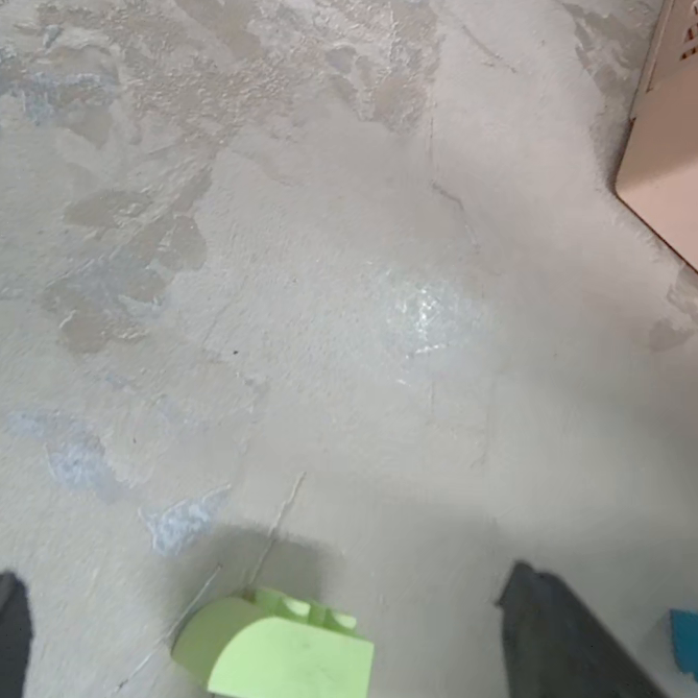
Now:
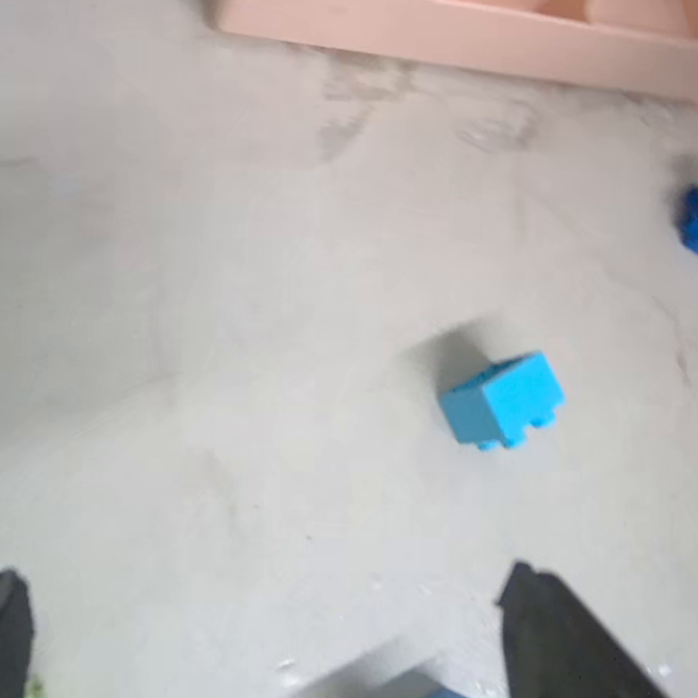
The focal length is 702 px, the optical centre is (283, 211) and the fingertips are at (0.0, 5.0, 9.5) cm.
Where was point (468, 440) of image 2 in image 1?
[688, 668]
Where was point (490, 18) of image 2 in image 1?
out of view
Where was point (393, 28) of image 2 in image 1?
out of view
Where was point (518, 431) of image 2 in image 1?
out of view
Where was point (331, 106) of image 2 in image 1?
[669, 309]
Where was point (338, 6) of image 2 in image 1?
out of view
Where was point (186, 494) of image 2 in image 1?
[467, 539]
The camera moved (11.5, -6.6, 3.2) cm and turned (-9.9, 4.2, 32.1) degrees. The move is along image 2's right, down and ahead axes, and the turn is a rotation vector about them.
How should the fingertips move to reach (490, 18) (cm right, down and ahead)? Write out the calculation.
In image 1: out of view, so can't triangulate
Depth: about 28.9 cm
Right of the camera: about 8.6 cm
Down from the camera: about -7.4 cm
Offset = (right, down, depth) - fingertips = (8.6, -7.4, 28.9) - (0.0, 5.0, 9.5) = (8.6, -12.4, 19.4) cm
Between the fingers? no
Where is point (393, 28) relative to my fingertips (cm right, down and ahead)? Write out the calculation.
In image 1: out of view, so can't triangulate
Depth: about 29.0 cm
Right of the camera: about 4.6 cm
Down from the camera: about -7.1 cm
Offset = (right, down, depth) - fingertips = (4.6, -7.1, 29.0) - (0.0, 5.0, 9.5) = (4.6, -12.1, 19.5) cm
Between the fingers? no
